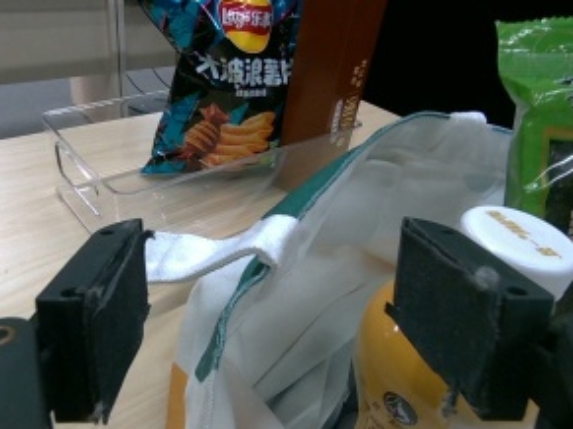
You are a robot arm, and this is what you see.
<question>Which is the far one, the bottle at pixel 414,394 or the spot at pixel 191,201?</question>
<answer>the spot at pixel 191,201</answer>
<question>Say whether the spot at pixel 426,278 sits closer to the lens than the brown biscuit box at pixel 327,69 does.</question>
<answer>yes</answer>
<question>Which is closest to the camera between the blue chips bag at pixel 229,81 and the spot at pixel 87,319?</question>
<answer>the spot at pixel 87,319</answer>
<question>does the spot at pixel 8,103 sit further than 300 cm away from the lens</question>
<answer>no</answer>
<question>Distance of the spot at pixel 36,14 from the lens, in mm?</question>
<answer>approximately 1335 mm</answer>
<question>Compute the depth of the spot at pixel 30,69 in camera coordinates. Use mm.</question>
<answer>approximately 1411 mm</answer>
